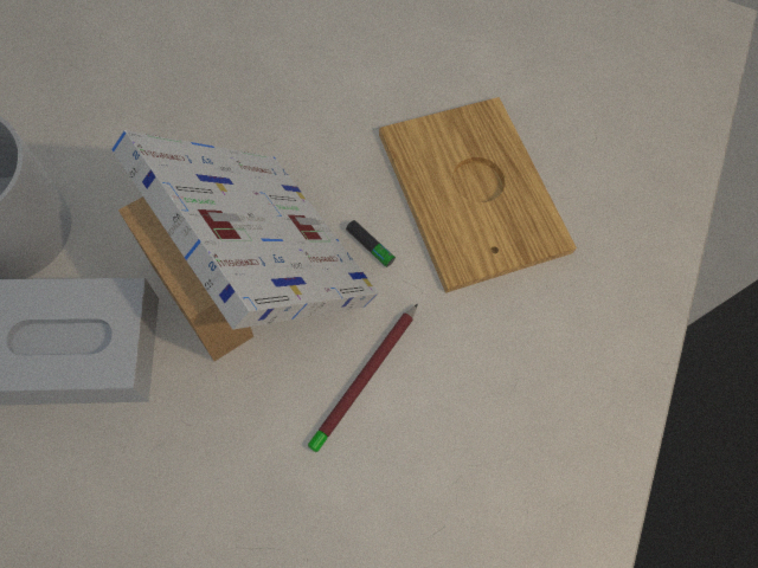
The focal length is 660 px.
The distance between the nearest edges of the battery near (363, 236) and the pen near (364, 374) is 37 millimeters.
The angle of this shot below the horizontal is 67 deg.
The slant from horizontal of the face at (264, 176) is 48 deg.
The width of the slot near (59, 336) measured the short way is 24 millimeters.
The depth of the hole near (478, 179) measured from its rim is 8 millimeters.
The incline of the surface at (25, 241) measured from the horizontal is 90 deg.
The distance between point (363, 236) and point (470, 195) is 97 millimeters.
